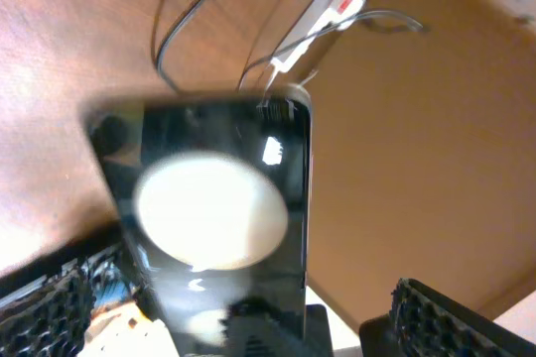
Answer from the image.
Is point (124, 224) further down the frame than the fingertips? Nope.
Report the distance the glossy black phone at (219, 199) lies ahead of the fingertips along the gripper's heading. Around 2.9 centimeters.
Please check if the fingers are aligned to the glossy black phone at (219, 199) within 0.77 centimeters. Nope.
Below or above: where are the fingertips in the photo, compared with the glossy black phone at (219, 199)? Below.
